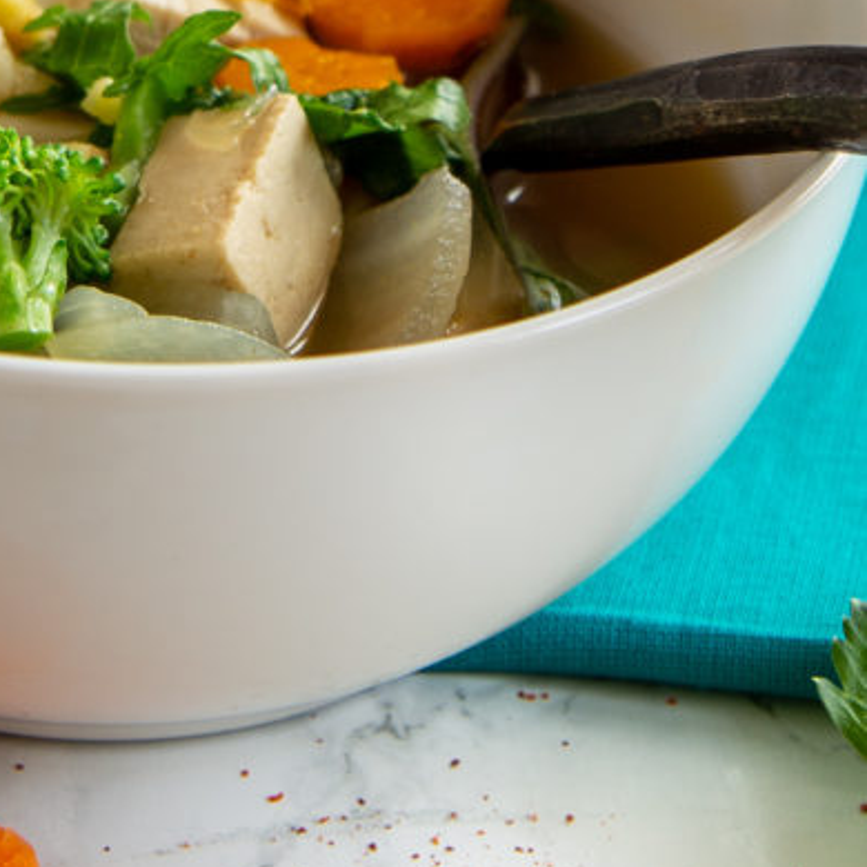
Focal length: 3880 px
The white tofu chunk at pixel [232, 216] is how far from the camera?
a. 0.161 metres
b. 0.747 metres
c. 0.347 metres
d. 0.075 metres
c
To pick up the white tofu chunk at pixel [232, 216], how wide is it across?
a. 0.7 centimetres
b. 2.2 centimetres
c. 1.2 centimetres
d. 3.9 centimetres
b
